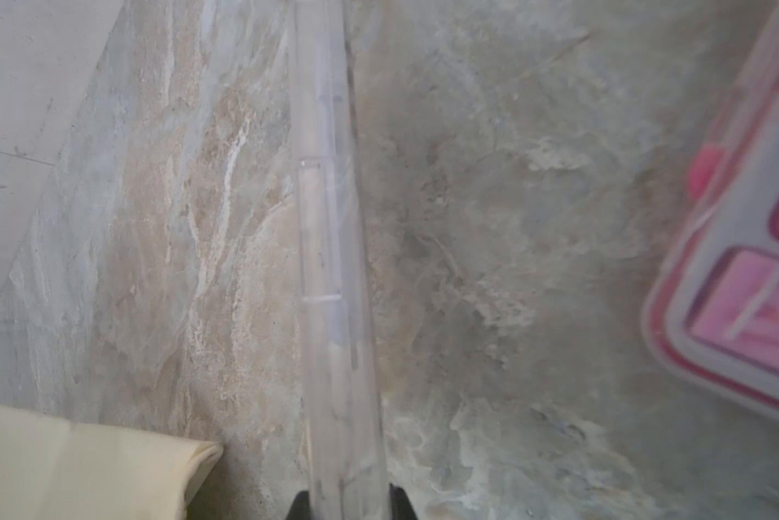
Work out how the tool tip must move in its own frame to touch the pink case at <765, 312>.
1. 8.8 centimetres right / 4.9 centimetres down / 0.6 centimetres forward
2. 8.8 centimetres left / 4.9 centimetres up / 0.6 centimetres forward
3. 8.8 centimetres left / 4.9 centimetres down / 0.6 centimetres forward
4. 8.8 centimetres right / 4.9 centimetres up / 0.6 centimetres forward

4. 8.8 centimetres right / 4.9 centimetres up / 0.6 centimetres forward

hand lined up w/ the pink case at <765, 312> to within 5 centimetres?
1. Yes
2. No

2. No

